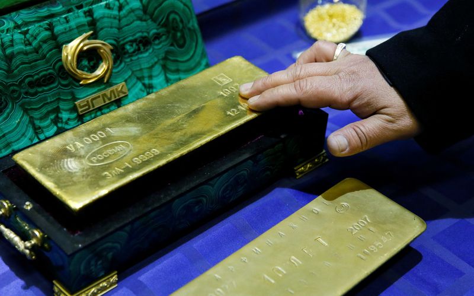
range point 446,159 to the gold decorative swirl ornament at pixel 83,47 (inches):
14.9
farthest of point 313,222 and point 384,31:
point 384,31
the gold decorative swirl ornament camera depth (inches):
32.7
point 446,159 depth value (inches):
34.4
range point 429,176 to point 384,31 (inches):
11.7
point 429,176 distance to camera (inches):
33.6
